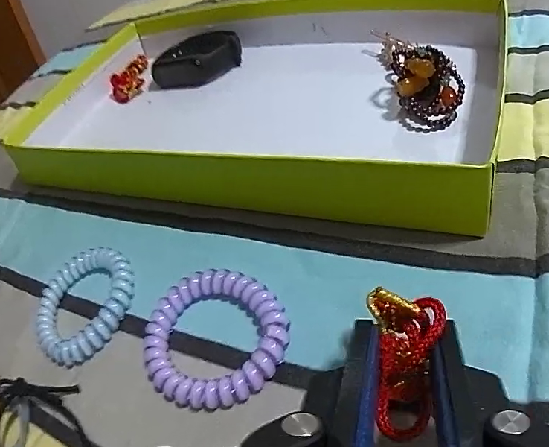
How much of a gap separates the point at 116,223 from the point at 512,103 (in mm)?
202

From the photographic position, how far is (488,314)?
0.431 ft

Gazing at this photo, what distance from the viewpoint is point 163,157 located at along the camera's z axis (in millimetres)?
184

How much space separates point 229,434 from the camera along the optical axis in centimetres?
13.3

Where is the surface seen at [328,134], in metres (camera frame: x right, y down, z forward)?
(0.025, -0.042, 0.213)

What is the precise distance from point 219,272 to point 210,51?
0.167 m

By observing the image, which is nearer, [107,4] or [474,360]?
[474,360]

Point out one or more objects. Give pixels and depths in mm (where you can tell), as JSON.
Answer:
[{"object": "purple coil tie", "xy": [216, 346]}, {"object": "dark beaded bracelet", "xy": [425, 80]}, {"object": "lime green box", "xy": [253, 173], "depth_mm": 170}, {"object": "blue coil tie", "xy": [85, 305]}, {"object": "red cord bracelet", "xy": [402, 360]}]

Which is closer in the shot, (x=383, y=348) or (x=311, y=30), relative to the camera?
(x=383, y=348)

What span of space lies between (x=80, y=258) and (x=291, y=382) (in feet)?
0.390

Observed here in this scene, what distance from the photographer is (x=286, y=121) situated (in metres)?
0.230

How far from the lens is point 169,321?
0.539ft

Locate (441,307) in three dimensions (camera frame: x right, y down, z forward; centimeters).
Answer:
(4.4, 2.3, 11.6)

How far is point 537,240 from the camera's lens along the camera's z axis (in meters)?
0.141

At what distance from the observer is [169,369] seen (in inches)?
5.87

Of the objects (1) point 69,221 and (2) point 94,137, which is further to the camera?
(2) point 94,137

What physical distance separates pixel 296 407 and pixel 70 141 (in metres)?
0.245

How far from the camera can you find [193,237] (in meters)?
0.195
